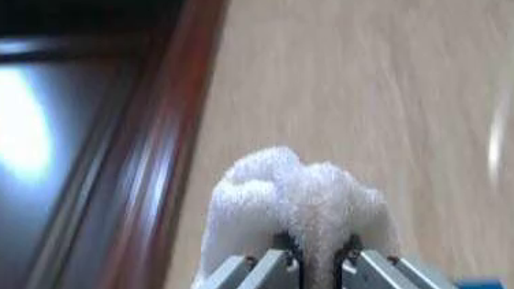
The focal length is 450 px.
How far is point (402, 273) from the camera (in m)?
0.157
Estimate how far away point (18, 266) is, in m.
0.537
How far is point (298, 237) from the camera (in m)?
0.188
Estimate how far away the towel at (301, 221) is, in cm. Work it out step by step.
Physical size: about 8.7 cm
Edge pixels: (206, 215), (393, 228)
Size in pixels = sqrt((393 - 206)^2 + (228 - 215)^2) = 187 px
Depth = focal length * physical size / size in pixels = 450 * 8.7 / 187 = 20.9 cm
